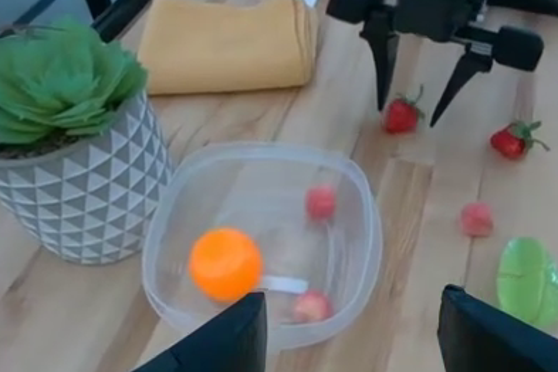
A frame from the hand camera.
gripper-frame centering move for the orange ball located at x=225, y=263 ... 7 cm left, 8 cm down
